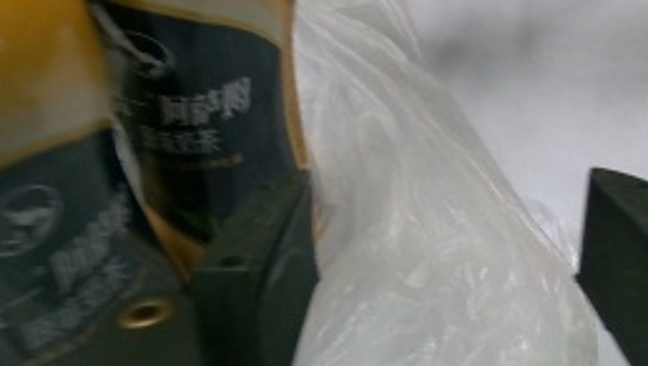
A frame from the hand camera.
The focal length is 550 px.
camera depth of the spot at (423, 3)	0.314 m
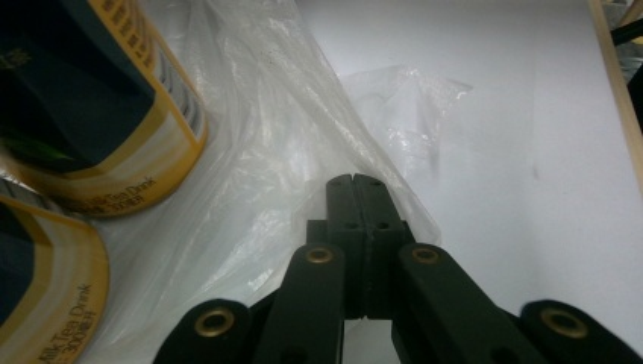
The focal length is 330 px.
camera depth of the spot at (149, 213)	0.117 m
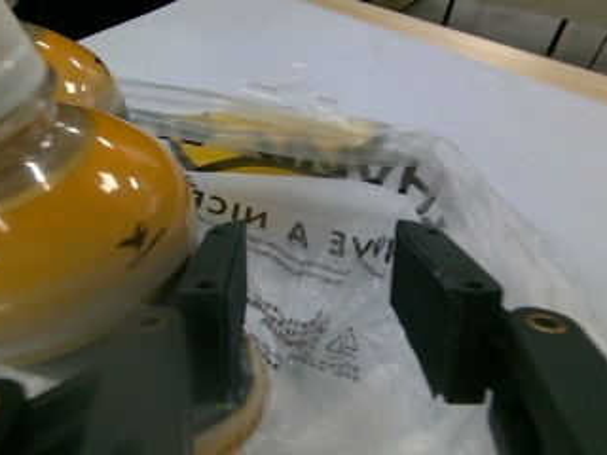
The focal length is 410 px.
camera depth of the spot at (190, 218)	0.078 m
